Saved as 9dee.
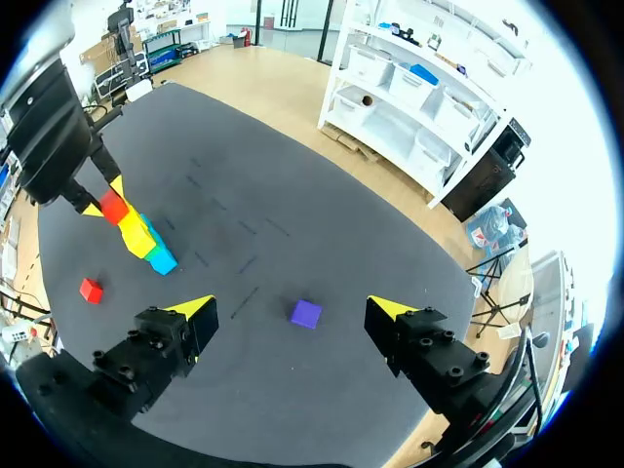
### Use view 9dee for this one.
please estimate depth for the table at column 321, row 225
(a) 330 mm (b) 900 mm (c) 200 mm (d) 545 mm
a

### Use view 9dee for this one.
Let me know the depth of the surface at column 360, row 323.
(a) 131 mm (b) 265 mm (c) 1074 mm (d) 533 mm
b

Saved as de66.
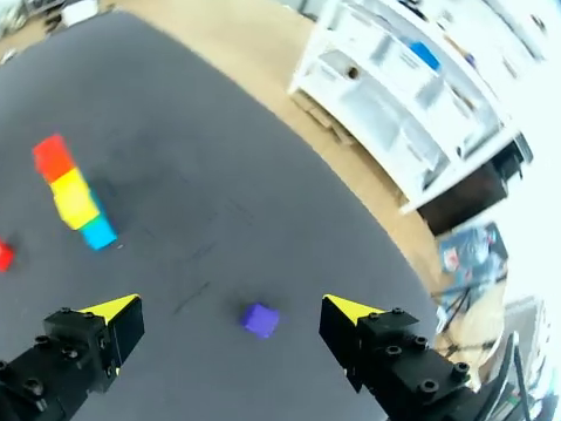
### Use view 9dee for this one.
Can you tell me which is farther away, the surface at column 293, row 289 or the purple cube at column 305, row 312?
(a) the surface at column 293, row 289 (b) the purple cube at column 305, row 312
a

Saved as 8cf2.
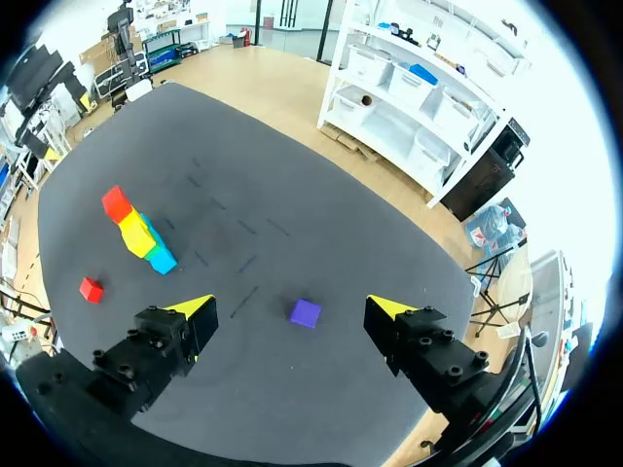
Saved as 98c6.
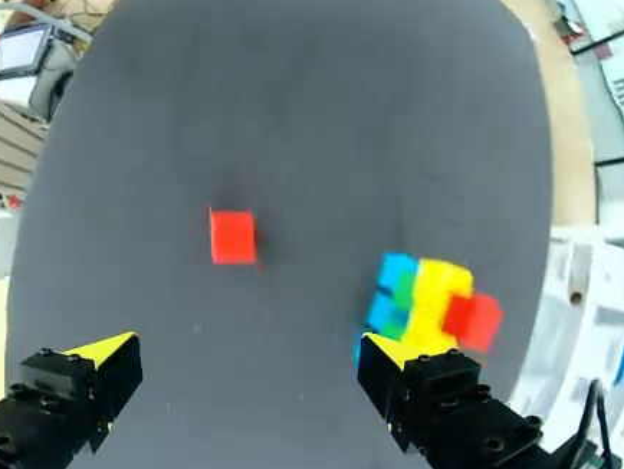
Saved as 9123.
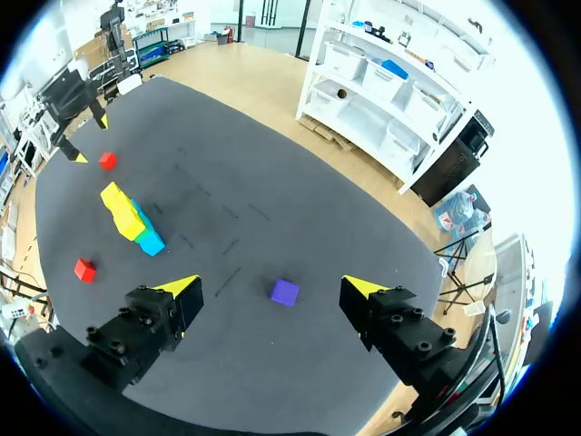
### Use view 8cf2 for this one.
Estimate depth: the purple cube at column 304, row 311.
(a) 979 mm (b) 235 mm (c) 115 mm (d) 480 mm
b

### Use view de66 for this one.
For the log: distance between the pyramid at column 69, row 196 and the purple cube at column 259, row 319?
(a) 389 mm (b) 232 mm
b

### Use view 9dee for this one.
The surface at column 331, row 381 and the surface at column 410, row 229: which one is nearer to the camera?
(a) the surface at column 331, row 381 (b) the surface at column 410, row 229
a

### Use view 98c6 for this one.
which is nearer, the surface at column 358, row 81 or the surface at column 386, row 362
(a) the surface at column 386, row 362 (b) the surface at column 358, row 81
a

